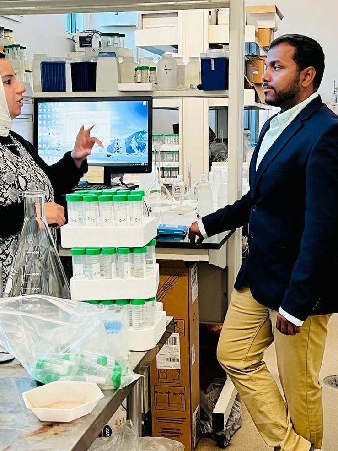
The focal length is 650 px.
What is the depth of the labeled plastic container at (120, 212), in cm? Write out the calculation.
Endpoints: (119, 194), (120, 226)
True size ~ 7.9 cm
Size in the image = sqrt((120 - 119)**2 + (226 - 194)**2) = 32 px
Depth = focal length * true size / size in the image = 650 * 7.9 / 32 = 160.5 cm
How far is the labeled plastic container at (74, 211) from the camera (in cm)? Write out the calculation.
Endpoints: (74, 193), (77, 226)
True size ~ 8.1 cm
Size in the image = sqrt((77 - 74)**2 + (226 - 193)**2) = 33 px
Depth = focal length * true size / size in the image = 650 * 8.1 / 33 = 159.5 cm
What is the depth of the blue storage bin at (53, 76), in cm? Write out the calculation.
Endpoints: (53, 61), (53, 92)
True size ~ 16.6 cm
Size in the image = 92 - 61 = 31 px
Depth = focal length * true size / size in the image = 650 * 16.6 / 31 = 348.1 cm
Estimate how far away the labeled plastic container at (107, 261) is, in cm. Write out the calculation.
Endpoints: (108, 248), (108, 278)
True size ~ 7.6 cm
Size in the image = 278 - 248 = 30 px
Depth = focal length * true size / size in the image = 650 * 7.6 / 30 = 164.7 cm
